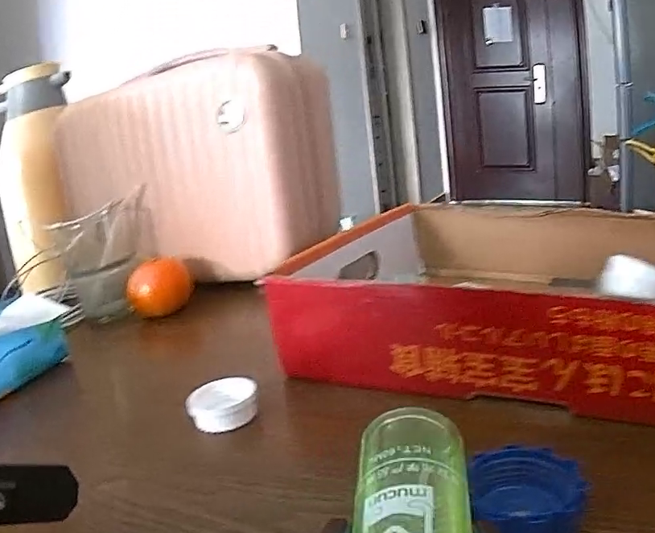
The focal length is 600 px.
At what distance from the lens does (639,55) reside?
2504 mm

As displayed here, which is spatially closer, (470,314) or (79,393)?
(470,314)

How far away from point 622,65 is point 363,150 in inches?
61.03

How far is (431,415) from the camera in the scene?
0.155m

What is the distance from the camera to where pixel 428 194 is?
446.7cm

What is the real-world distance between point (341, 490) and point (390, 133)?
388.9 cm

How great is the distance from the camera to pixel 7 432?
0.381 m

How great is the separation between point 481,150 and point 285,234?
4.363 metres

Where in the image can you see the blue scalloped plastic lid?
[528, 504]

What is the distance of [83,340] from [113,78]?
3.098 metres

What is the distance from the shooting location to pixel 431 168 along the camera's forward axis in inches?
176.70

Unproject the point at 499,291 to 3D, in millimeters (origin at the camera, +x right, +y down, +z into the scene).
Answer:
(85, 11, 290)

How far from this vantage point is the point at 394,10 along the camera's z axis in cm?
392.8

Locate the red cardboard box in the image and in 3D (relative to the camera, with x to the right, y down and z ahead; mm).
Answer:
(540,368), at (109, 51, 292)

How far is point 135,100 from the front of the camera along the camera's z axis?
1.904 feet

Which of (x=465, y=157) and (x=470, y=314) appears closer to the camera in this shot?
(x=470, y=314)

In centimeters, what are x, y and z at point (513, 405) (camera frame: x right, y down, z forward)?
(10.2, 7.5, 31.2)

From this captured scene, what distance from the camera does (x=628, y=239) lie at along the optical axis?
1.478 feet

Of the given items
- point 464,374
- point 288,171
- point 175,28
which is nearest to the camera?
point 464,374
